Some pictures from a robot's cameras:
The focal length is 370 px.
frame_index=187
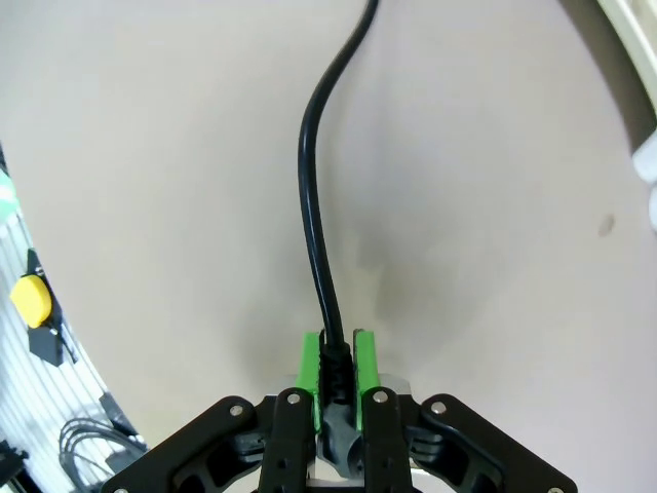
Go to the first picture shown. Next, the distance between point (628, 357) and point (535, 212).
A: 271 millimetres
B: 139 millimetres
B
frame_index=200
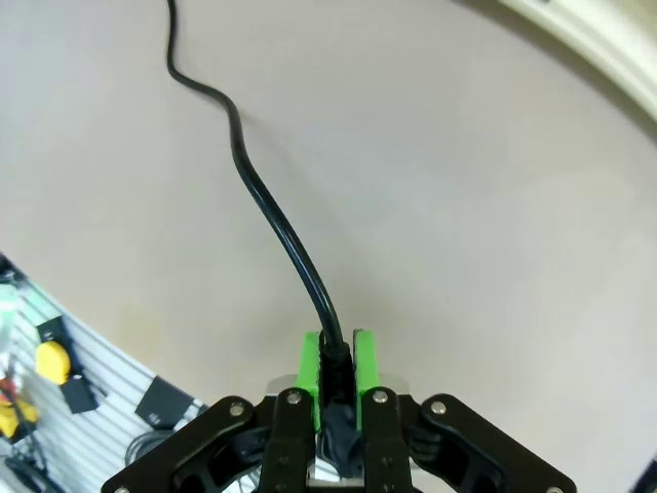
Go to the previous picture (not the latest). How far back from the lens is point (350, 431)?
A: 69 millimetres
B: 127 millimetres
B
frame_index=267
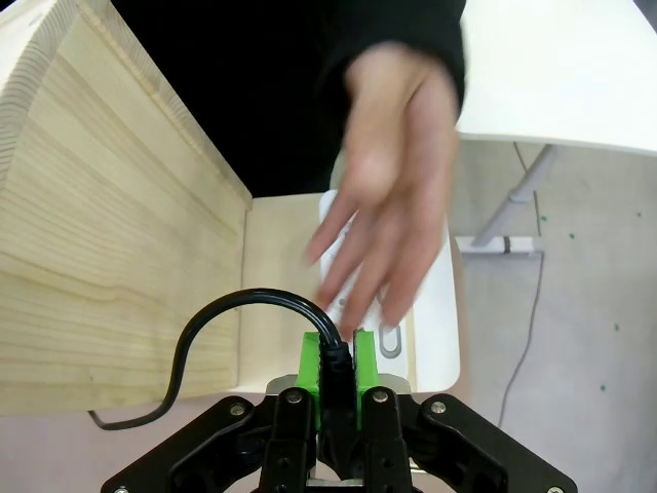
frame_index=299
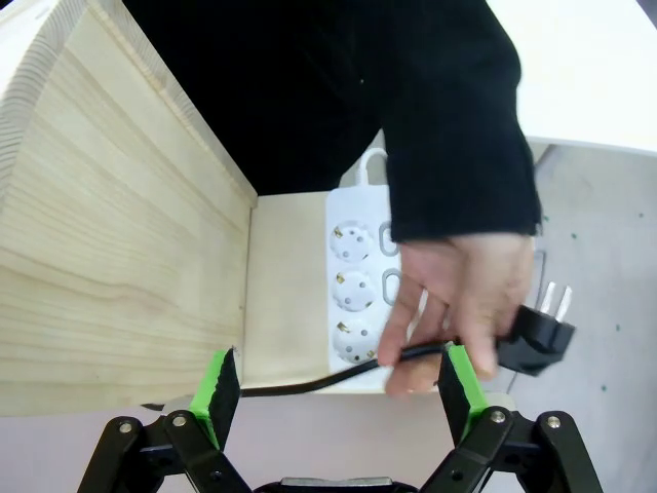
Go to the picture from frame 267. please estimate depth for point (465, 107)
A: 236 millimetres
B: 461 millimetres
B
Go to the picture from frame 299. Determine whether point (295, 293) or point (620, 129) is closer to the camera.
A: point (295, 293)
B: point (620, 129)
A
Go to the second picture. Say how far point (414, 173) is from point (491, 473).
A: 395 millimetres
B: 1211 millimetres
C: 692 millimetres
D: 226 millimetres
D
